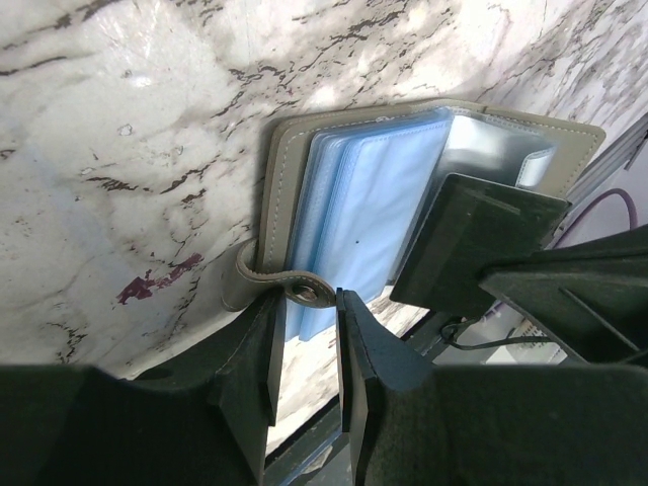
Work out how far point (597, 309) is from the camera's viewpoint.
It's about 7.6 in away.
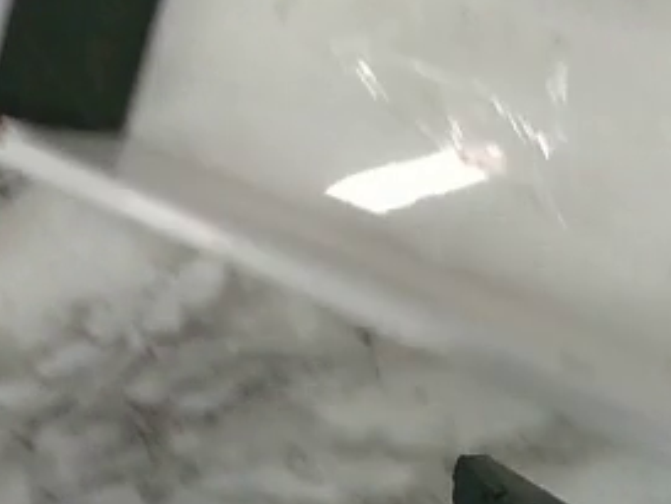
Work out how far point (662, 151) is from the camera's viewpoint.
It's about 9.5 in away.
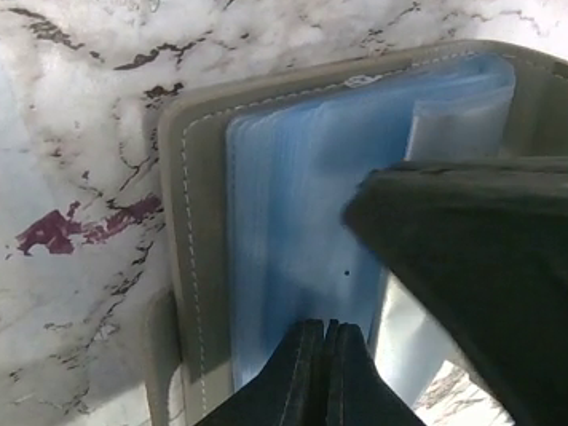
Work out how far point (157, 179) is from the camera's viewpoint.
It's about 4.7 in away.
